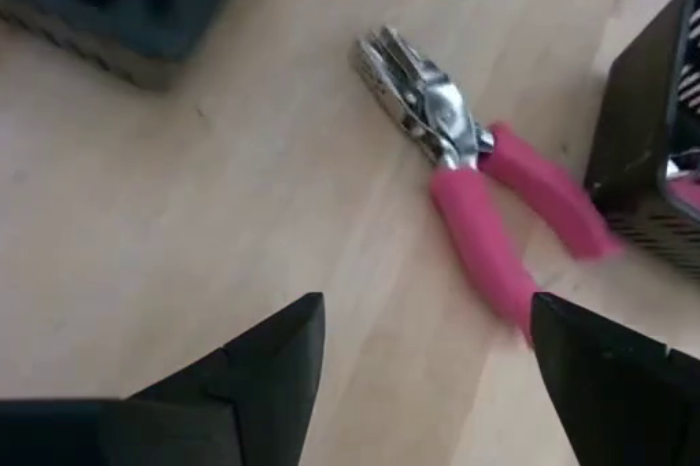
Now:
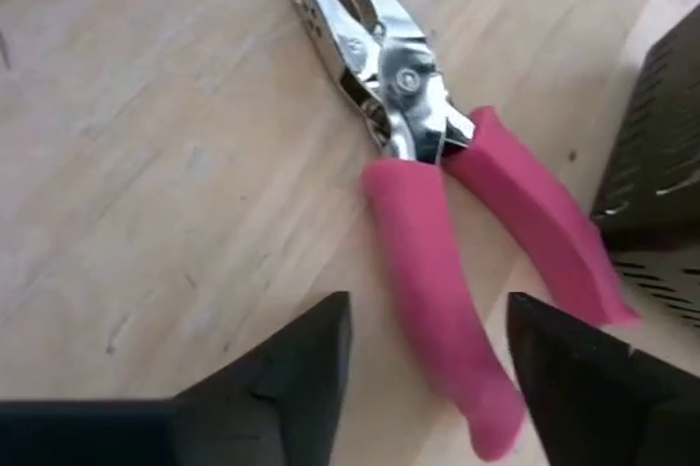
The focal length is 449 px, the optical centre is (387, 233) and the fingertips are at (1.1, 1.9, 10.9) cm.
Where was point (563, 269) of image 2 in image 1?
[570, 226]
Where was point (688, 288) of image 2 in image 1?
[654, 230]
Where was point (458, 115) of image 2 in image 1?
[482, 131]
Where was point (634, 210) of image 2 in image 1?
[611, 181]
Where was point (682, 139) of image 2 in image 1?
[637, 127]
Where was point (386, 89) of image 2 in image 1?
[434, 123]
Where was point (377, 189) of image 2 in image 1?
[438, 191]
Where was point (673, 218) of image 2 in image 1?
[634, 186]
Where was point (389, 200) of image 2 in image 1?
[448, 197]
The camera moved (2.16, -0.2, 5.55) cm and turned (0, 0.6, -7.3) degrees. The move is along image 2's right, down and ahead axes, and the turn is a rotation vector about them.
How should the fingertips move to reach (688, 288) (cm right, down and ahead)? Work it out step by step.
Match in image 1: (654, 230)
Lens distortion: small
Corrected for the turn = (654, 230) rotated by (0, -0.6, 7.3) degrees = (646, 263)
Disparity in x = 646 - 688 = -42 px
Pixels from centre = 646 - 387 = 259 px
Depth = (focal length × move right - pixels from centre × move ahead) / disparity = (449 × 2.16 - 259 × 5.55) / (-42) = (969.84 - 1437.45) / (-42) = -467.61 / (-42) = 11.1 cm
Right of the camera = (x - centre x) × depth / focal length = (688 - 387) × 11.1 / 449 = 7.4 cm
Down from the camera = (y - centre y) × depth / focal length = (288 - 233) × 11.1 / 449 = 1.4 cm
From the fingertips = (right, down, depth) - fingertips = (7.4, 1.4, 11.1) - (1.1, 1.9, 10.9) = (6.3, -0.5, 0.2) cm
If I closed now, would that point be between the fingertips? no
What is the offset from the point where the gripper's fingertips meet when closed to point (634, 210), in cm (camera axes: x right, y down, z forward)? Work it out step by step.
Match in image 1: (611, 181)
Lens distortion: small
Corrected for the turn = (611, 181) rotated by (0, -0.6, 7.3) degrees = (610, 210)
Disparity in x = 610 - 634 = -24 px
Pixels from centre = 610 - 387 = 223 px
Depth = (focal length × move right - pixels from centre × move ahead) / disparity = (449 × 2.16 - 223 × 5.55) / (-24) = (969.84 - 1237.65) / (-24) = -267.81 / (-24) = 11.2 cm
Right of the camera = (x - centre x) × depth / focal length = (634 - 387) × 11.2 / 449 = 6.2 cm
Down from the camera = (y - centre y) × depth / focal length = (210 - 233) × 11.2 / 449 = -0.6 cm
From the fingertips = (right, down, depth) - fingertips = (6.2, -0.6, 11.2) - (1.1, 1.9, 10.9) = (5.1, -2.5, 0.3) cm
If I closed now, would that point be between the fingertips? no
